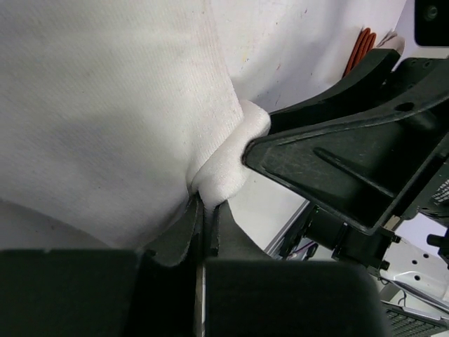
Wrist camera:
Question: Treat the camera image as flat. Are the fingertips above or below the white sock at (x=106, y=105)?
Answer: Below

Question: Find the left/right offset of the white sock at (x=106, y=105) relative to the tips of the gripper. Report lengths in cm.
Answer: Left 3.1 centimeters

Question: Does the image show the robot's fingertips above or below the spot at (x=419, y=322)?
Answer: Above

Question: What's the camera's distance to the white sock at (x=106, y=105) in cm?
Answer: Approximately 8.5 centimeters

